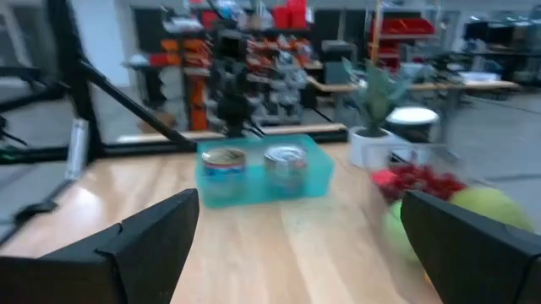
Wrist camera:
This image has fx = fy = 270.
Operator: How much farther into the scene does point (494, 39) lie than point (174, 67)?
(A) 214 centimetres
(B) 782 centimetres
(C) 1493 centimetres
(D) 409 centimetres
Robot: (A) 214 centimetres
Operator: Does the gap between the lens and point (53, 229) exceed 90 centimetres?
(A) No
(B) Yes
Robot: (A) No
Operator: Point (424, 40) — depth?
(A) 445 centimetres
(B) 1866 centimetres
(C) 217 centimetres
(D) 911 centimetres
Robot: (A) 445 centimetres
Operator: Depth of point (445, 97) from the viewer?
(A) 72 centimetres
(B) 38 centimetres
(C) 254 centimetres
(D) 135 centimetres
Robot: (C) 254 centimetres
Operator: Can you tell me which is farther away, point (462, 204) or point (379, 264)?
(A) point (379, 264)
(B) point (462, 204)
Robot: (A) point (379, 264)
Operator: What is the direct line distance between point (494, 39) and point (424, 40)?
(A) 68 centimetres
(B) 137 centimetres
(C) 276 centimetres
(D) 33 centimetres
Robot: (B) 137 centimetres
